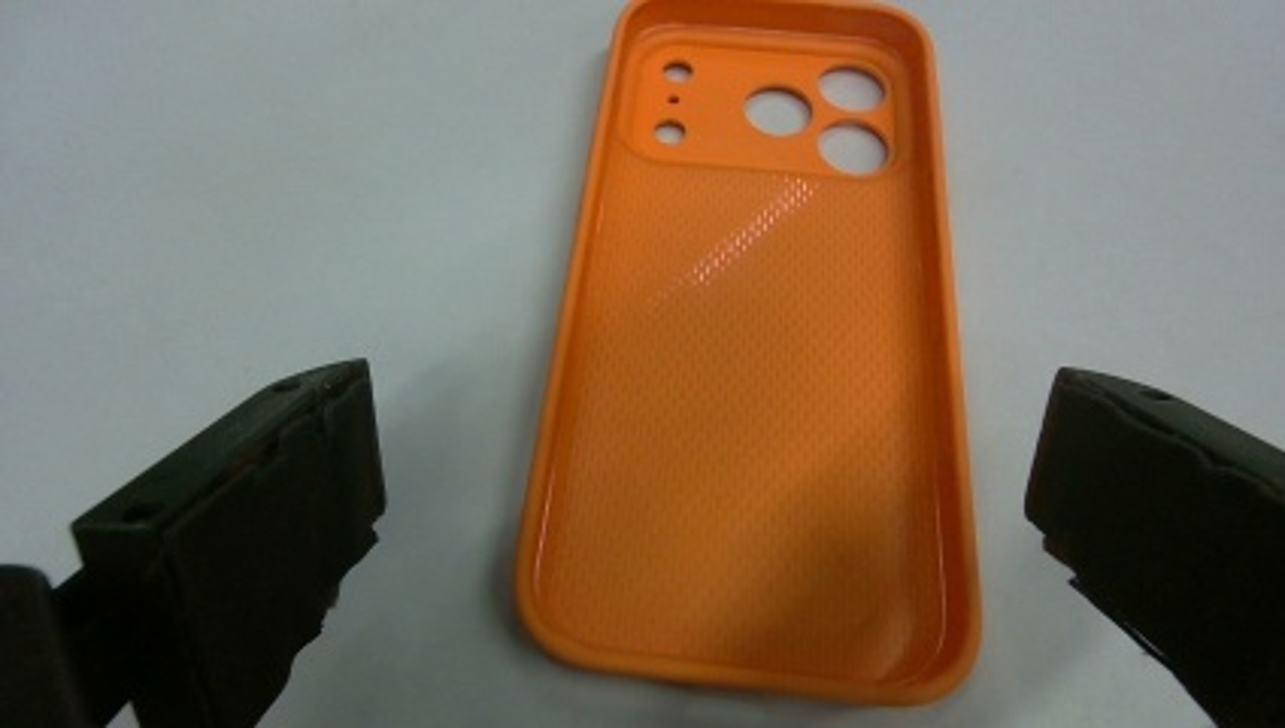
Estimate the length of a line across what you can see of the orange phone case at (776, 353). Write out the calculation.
Physical size ~ 7.8 cm
Opposite edges: (553, 353), (959, 353)
Size in pixels = 959 - 553 = 406 px
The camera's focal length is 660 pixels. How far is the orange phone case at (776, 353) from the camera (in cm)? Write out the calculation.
Depth = focal length * physical size / size in pixels = 660 * 7.8 / 406 = 12.7 cm
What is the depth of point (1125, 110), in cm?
16.1
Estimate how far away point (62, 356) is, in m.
0.13
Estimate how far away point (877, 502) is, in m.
0.12
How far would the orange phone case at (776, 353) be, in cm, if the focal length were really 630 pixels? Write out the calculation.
Depth = focal length * physical size / size in pixels = 630 * 7.8 / 406 = 12.1 cm
